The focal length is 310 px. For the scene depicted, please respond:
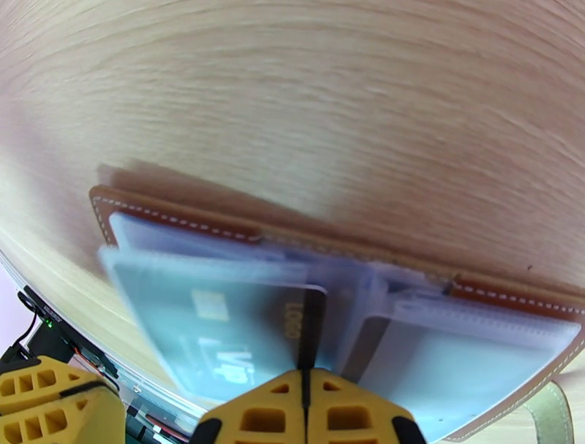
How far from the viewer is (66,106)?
0.066 m

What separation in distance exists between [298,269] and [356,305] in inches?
0.65

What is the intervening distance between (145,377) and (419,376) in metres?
0.255

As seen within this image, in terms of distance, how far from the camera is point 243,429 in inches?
2.40

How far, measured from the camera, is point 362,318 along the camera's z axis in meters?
0.071

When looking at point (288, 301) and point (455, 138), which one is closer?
point (455, 138)

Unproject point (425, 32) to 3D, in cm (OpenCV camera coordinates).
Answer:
(1.9, -3.0, 3.6)

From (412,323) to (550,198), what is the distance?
0.043 meters

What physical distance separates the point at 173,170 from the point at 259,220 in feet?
0.080

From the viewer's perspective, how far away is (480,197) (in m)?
0.049

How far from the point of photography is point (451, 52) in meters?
0.036

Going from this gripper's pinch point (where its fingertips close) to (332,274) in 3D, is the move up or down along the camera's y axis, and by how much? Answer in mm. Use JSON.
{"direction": "up", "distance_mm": 39}

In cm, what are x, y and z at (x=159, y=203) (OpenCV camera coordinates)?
(-3.8, -0.7, 7.6)

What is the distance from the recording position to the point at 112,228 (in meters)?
0.084

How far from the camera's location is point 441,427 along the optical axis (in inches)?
4.03

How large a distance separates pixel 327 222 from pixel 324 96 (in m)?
0.026

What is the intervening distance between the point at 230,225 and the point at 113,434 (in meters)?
0.093

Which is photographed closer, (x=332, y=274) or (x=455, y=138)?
(x=455, y=138)

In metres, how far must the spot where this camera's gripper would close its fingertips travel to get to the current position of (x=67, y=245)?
0.134

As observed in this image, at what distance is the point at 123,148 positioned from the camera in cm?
6.9

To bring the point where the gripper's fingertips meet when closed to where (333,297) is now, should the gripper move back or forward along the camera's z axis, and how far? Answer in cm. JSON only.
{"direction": "back", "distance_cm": 1.9}

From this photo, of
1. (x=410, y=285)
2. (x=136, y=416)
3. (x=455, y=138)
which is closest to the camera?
(x=455, y=138)

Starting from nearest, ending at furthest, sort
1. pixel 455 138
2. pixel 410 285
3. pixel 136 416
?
pixel 455 138 → pixel 410 285 → pixel 136 416

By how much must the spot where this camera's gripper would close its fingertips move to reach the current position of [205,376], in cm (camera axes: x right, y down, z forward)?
(-4.3, 1.4, 2.5)

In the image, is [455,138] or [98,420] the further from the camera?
[98,420]

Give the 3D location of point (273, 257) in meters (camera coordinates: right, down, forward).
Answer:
(-0.006, 0.006, 0.071)

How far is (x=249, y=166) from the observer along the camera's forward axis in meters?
0.061
